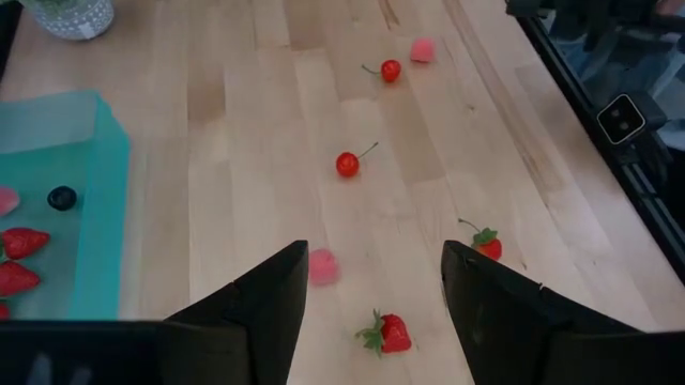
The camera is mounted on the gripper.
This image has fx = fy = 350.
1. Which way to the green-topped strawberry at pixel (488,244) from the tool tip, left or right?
Right
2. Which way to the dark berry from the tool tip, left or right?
Left
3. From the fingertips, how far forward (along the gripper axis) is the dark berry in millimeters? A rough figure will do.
238 mm
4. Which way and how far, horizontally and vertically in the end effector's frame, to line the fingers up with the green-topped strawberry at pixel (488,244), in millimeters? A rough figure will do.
128 mm to the right / 103 mm down
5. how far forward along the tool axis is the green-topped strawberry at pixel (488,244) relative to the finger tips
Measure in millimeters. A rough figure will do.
203 mm
